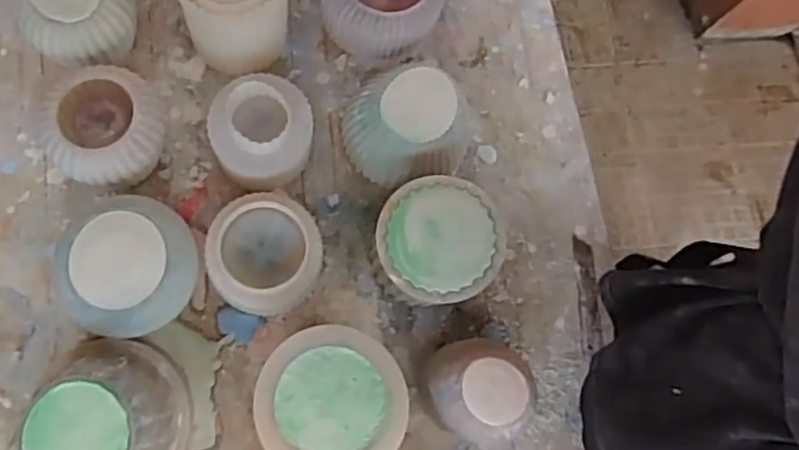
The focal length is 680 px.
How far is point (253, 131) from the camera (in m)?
0.536
